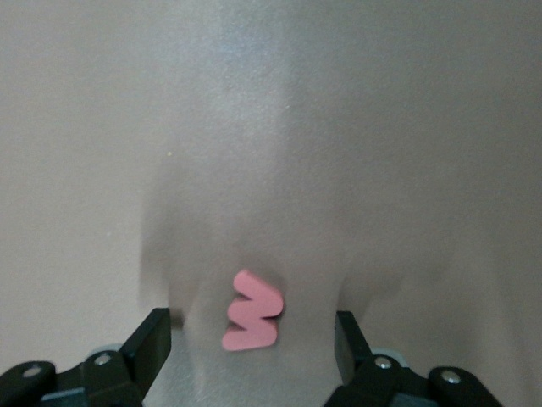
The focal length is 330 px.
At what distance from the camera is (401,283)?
0.491ft

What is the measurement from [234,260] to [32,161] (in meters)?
0.111

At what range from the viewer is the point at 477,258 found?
0.483 ft

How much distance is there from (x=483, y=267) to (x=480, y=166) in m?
0.046

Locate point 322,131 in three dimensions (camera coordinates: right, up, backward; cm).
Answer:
(2.2, 3.5, -15.1)

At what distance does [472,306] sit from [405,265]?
0.116ft

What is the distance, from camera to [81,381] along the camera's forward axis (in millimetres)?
104

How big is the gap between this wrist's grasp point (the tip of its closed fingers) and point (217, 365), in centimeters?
2.3

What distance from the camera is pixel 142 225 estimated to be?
0.157 metres

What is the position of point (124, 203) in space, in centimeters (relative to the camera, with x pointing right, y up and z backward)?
(-7.2, 0.2, -15.8)

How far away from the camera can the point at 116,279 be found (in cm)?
15.9

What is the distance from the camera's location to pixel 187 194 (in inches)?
6.13

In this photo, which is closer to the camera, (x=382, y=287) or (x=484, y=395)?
(x=484, y=395)

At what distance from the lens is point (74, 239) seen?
0.160 meters

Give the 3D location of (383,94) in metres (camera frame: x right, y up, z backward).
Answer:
(0.050, 0.051, -0.149)

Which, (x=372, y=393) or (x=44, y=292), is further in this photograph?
(x=44, y=292)

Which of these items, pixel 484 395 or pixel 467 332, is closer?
pixel 484 395

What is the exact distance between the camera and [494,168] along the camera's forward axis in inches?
5.76

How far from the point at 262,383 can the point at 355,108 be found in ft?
0.445

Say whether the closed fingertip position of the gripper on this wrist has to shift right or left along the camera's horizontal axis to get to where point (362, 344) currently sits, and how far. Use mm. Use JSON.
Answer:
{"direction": "right", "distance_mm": 43}

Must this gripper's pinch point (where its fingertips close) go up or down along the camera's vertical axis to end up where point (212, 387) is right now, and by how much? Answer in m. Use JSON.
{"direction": "down", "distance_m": 0.024}

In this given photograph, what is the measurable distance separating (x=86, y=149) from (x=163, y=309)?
0.086 m

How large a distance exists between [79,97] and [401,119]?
0.154 m

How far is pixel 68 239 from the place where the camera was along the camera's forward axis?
0.525ft

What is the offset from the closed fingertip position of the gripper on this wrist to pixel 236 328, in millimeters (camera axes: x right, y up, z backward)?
(-7, 6, 14)
